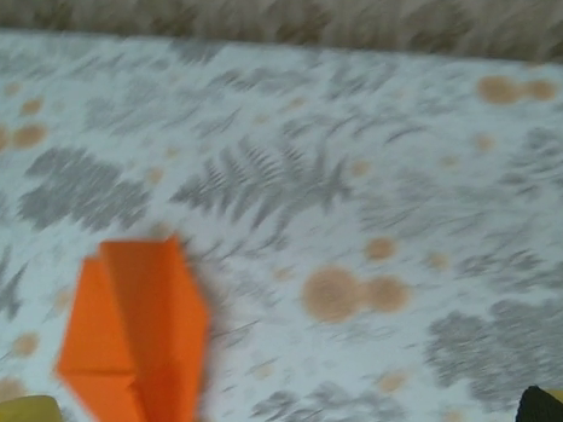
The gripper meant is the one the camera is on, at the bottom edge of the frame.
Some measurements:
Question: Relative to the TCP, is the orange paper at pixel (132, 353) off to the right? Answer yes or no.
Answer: no

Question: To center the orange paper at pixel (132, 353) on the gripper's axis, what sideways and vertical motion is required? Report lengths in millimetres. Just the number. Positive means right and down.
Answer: [-103, 131]

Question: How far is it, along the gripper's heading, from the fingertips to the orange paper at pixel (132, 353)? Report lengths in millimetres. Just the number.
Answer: 181

